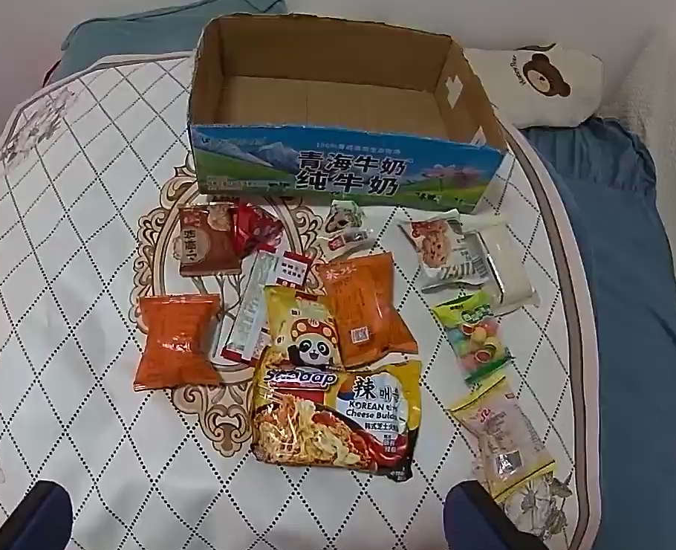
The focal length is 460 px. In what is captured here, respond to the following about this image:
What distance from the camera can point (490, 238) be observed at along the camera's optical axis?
691 mm

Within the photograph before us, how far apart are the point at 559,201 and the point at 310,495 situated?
0.633m

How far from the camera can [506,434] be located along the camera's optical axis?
0.542m

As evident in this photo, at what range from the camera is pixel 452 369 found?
2.037 feet

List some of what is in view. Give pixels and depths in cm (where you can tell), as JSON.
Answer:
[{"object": "white quilted cover", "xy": [30, 307], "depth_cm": 56.5}, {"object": "yellow noodle packet", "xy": [338, 422], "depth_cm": 54.5}, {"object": "clear yellow-edged packet", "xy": [505, 437]}, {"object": "empty open cardboard milk box", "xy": [342, 166], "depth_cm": 62.6}]

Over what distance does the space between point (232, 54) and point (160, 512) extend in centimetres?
76.9

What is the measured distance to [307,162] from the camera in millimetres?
617

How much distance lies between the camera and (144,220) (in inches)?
26.02

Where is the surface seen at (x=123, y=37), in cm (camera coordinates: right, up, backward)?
(-62.1, 78.0, -120.9)

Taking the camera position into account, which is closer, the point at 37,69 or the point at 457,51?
the point at 457,51

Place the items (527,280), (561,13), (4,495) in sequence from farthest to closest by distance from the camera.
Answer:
(561,13)
(527,280)
(4,495)

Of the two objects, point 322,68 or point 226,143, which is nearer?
point 226,143

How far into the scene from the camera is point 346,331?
0.612m

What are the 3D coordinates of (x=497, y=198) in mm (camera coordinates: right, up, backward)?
(276, 134, -752)

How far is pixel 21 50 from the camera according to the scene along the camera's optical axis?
4.120 feet

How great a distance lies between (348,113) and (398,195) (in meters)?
0.225

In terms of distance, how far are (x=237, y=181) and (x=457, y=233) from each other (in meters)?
0.332

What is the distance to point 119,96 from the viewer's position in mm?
778
